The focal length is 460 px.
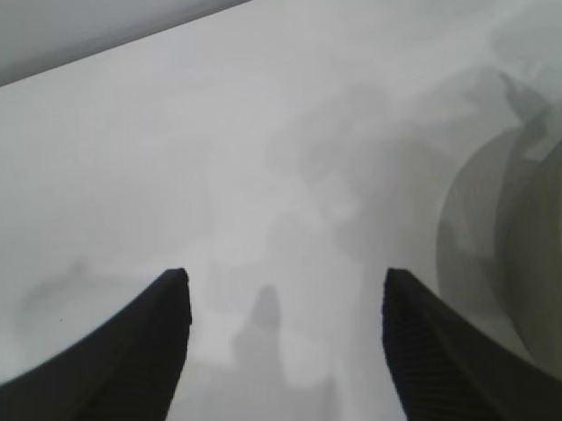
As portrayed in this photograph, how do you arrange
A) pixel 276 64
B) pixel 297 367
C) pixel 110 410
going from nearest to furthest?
pixel 110 410 → pixel 297 367 → pixel 276 64

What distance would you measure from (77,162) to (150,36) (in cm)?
9.5

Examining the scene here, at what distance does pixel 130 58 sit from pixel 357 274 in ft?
0.633

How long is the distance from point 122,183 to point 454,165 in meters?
0.211

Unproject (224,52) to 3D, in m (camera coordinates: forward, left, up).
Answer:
(0.304, 0.037, 0.104)

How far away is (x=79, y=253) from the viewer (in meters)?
0.250

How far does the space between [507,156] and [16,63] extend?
0.319 metres

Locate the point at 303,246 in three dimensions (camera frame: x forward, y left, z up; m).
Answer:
(0.275, -0.014, -0.022)

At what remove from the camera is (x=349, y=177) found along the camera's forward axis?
0.294m

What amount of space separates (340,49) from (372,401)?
0.745 feet

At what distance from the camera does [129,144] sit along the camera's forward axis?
10.76 inches

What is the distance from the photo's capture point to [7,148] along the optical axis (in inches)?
10.21

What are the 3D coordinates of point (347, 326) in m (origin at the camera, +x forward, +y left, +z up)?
(0.266, -0.038, -0.066)

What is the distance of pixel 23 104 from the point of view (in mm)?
268

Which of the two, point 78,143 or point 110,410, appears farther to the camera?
point 78,143

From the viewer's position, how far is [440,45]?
34.0 centimetres

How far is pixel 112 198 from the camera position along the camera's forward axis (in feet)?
0.860

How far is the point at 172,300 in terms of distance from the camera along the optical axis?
105 mm

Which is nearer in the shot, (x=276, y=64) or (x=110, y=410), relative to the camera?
(x=110, y=410)

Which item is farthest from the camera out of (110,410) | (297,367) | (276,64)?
(276,64)

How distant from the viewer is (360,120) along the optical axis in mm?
308

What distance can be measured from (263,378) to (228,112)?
15.8 cm

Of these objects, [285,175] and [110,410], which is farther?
[285,175]
